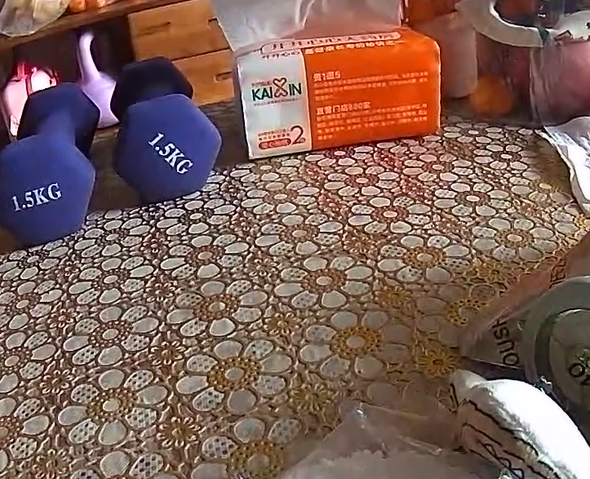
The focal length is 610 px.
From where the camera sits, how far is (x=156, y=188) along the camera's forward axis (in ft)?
1.157

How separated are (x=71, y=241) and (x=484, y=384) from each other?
0.266 meters

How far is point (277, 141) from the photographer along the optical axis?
15.25 inches

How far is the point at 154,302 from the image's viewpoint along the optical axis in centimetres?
27.4

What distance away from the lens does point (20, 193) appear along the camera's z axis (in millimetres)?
317

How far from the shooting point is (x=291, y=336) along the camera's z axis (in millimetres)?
242

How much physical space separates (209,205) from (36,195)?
100mm

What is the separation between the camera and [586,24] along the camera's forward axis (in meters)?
0.384

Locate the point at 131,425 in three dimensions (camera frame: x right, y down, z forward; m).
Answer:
(-0.060, 0.065, 0.209)

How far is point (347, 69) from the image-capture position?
0.372 metres

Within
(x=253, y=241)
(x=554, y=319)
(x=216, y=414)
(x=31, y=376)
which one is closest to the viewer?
(x=554, y=319)

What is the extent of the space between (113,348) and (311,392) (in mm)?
91

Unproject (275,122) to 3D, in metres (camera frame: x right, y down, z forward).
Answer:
(-0.013, -0.074, 0.381)

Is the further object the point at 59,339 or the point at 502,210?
the point at 502,210

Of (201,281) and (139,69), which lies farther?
(139,69)

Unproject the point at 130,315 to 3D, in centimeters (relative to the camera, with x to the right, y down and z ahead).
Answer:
(-7.4, 3.2, 26.8)

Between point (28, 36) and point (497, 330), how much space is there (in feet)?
4.678

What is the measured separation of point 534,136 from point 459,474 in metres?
0.320

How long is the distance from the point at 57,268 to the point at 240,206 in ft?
0.351

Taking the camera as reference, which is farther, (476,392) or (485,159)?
(485,159)

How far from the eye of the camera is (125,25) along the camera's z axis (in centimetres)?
142.6

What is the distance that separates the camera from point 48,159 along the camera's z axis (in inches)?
12.69

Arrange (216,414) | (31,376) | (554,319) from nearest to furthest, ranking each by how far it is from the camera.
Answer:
1. (554,319)
2. (216,414)
3. (31,376)
